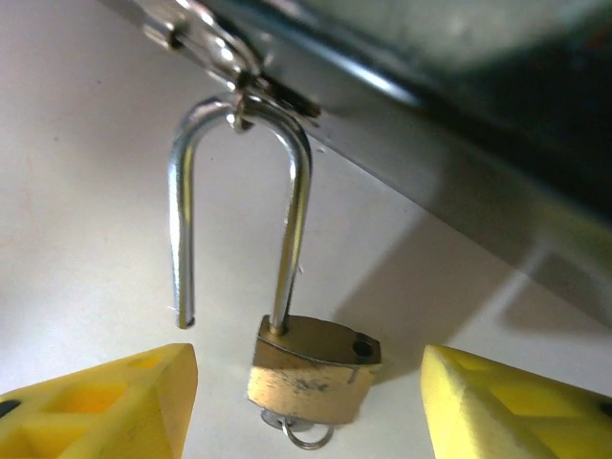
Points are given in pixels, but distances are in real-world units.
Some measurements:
dist pixel column 560, row 327 to pixel column 328, row 137: 76mm.
pixel column 341, row 314 z-depth: 110mm.
pixel column 288, row 334 depth value: 92mm.
greater camera distance (pixel column 42, row 182, pixel column 560, row 327): Pixel column 42, row 182.
